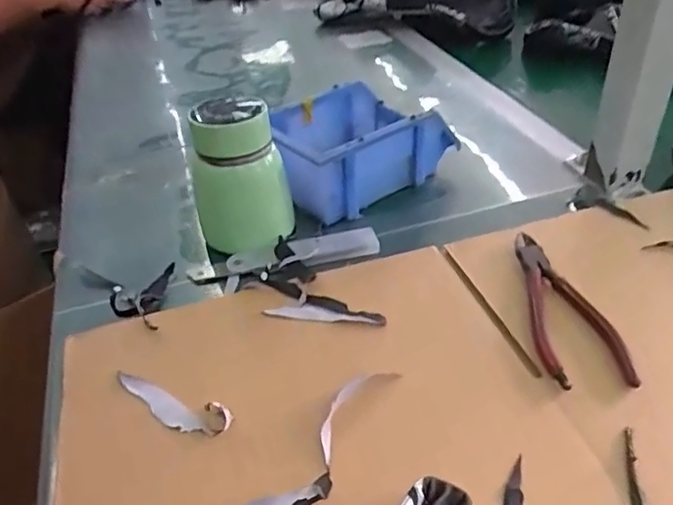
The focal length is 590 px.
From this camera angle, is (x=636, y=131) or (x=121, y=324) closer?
(x=121, y=324)

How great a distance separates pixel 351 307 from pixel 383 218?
149 millimetres

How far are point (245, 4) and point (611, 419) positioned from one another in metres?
1.096

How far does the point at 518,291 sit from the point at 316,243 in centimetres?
17.2

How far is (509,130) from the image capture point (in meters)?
0.758

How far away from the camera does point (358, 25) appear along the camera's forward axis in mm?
1032

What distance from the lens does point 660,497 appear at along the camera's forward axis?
30.3 centimetres

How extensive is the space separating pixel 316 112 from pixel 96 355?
0.323 meters

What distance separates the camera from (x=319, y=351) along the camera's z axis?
0.403m

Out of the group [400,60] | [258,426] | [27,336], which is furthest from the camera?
[400,60]

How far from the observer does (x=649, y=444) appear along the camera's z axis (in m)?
0.330

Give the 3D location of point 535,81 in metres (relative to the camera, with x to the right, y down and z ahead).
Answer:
(0.300, -0.258, 0.881)

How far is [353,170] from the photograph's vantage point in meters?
0.520

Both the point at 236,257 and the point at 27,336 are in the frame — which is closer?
the point at 236,257

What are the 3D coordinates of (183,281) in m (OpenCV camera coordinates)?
(-0.128, 0.024, 0.497)

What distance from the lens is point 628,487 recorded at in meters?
0.314

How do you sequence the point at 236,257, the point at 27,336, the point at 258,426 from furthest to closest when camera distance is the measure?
the point at 27,336 > the point at 236,257 > the point at 258,426

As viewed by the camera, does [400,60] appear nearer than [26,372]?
No

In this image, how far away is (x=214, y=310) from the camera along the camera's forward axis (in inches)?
17.33

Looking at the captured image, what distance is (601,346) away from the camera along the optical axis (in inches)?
15.32

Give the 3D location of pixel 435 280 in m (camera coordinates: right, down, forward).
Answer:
(0.076, 0.021, 0.448)

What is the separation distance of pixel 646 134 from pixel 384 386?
346 mm

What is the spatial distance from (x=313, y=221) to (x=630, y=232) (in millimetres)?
275
